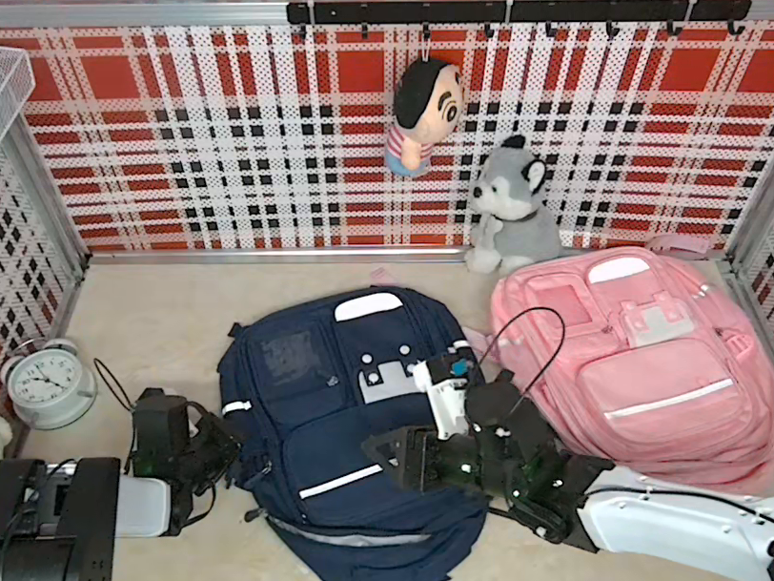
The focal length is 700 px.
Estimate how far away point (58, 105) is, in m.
1.047
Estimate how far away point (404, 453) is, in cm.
75.0
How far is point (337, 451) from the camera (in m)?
0.945
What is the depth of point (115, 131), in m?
1.087
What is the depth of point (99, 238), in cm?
125.4
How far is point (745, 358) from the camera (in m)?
1.048
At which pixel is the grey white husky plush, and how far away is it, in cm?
(512, 231), 112.8 cm
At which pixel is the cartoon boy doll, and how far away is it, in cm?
(429, 93), 91.8 cm
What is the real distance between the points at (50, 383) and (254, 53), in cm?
55.9
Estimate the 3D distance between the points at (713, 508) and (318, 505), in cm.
50.3
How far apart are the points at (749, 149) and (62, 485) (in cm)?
109.2
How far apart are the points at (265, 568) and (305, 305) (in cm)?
40.3
